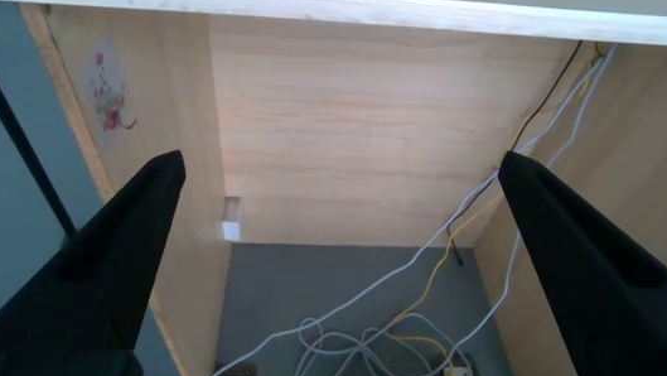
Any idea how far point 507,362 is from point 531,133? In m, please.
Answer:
About 0.622 m.
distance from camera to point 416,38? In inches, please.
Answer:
About 32.4 in.
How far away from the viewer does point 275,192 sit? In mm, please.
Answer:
About 1117 mm.
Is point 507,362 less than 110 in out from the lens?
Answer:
Yep.
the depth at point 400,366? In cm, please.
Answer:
About 111.7 cm.
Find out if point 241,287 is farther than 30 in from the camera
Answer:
Yep.
